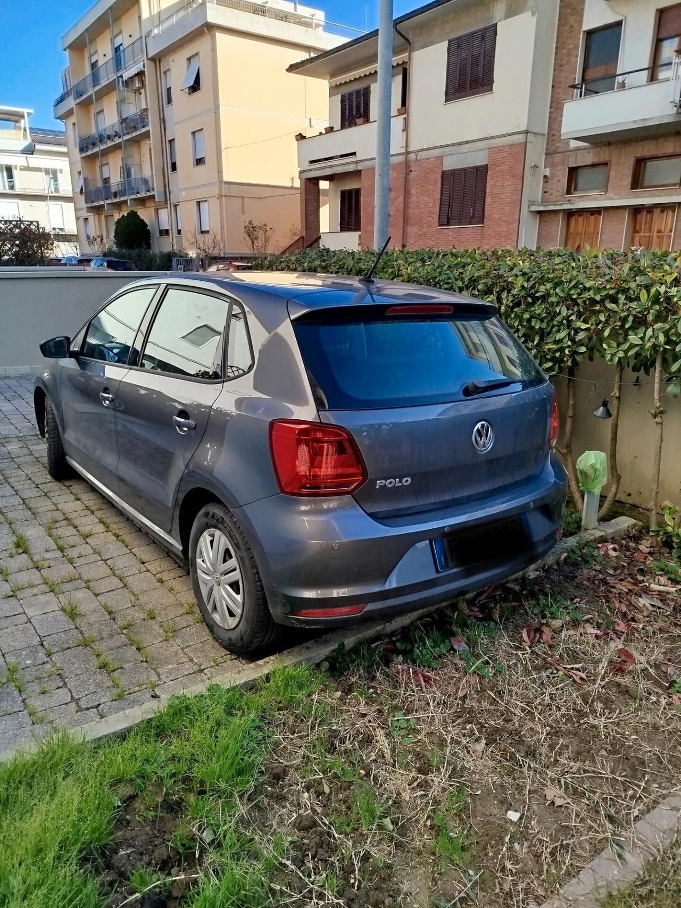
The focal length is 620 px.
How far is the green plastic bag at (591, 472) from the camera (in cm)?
420.7
